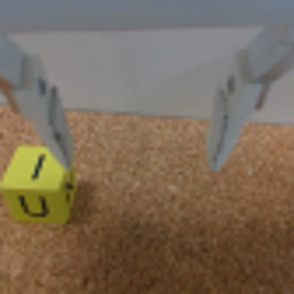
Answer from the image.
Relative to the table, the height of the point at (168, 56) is 52 millimetres.
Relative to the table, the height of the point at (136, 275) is 0 millimetres.
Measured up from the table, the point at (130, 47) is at 57 millimetres.
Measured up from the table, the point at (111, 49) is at 54 millimetres.
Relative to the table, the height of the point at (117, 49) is 54 millimetres.
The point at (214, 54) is 56 millimetres above the table.
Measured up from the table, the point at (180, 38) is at 66 millimetres.
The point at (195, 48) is 60 millimetres above the table.
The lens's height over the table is 207 millimetres.
